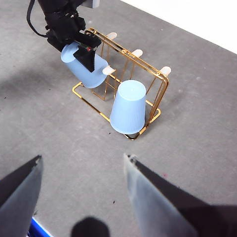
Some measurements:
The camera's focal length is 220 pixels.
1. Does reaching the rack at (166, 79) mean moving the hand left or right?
right
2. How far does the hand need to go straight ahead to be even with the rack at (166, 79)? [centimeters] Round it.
around 29 centimeters
